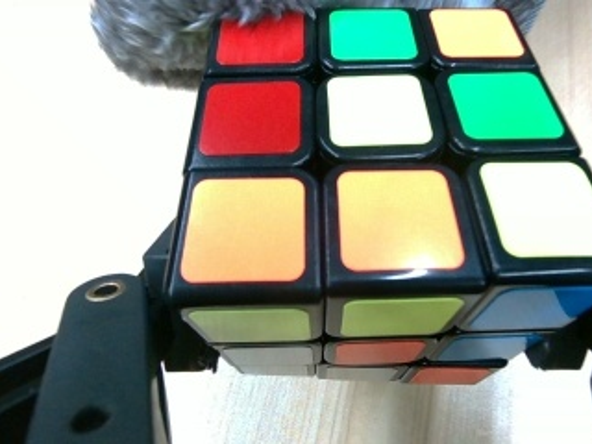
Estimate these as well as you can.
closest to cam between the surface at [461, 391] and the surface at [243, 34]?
the surface at [243, 34]

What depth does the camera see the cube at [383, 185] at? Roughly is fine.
55 millimetres

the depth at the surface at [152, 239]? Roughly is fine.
185 millimetres

